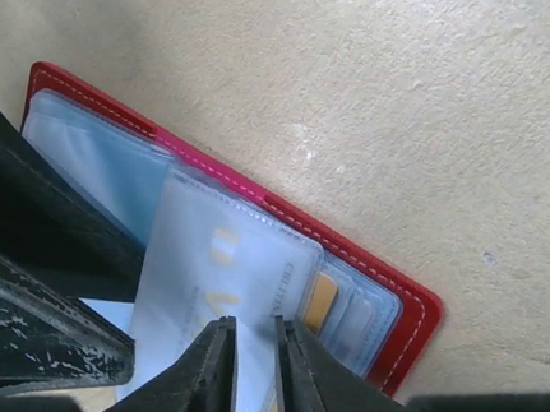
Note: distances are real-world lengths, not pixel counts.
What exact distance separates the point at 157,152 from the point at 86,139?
0.027m

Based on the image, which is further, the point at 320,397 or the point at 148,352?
the point at 148,352

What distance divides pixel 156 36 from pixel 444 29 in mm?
89

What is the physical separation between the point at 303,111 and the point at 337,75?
1.4 centimetres

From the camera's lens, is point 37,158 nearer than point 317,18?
No

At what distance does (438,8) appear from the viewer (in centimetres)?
12.9

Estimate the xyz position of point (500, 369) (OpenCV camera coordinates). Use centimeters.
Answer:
(5.6, 4.0, 13.7)

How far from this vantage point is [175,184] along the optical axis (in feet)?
0.554

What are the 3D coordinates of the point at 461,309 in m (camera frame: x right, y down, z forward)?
(0.047, 0.026, 0.139)

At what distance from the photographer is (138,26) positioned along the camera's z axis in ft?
0.574

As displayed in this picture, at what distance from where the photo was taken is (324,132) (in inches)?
5.87

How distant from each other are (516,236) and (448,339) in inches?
1.27

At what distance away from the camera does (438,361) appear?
145mm

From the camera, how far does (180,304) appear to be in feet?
0.565

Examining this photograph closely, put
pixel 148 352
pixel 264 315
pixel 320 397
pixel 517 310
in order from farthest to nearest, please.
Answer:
pixel 148 352
pixel 264 315
pixel 517 310
pixel 320 397

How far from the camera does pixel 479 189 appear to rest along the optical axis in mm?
132

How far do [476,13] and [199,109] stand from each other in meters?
0.082

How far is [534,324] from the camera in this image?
0.131 metres

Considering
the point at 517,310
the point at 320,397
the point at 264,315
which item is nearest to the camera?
the point at 320,397

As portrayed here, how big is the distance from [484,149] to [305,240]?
0.051 metres

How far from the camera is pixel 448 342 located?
0.143 meters

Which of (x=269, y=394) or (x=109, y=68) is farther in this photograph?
(x=109, y=68)

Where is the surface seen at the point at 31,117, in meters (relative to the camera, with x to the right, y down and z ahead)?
(-0.085, -0.031, 0.190)
